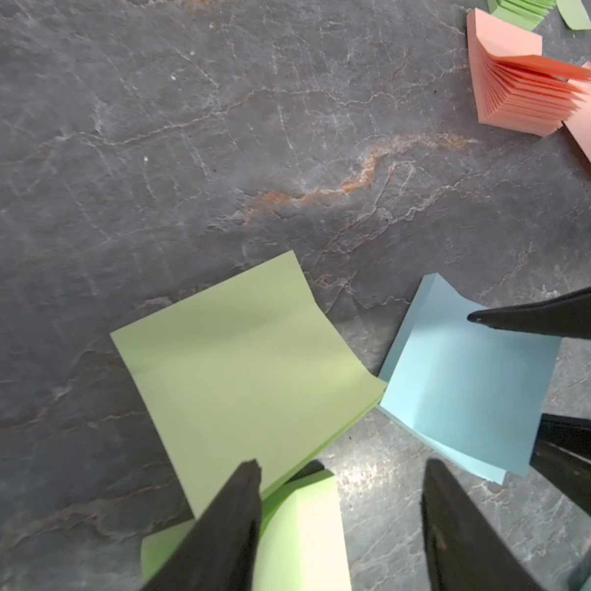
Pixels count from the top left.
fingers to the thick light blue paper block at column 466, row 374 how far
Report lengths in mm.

90mm.

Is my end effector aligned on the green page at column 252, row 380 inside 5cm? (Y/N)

Y.

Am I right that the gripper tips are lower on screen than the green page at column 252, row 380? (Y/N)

Y.

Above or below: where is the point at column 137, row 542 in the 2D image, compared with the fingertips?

Below.

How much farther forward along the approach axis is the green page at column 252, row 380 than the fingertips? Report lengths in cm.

4cm.

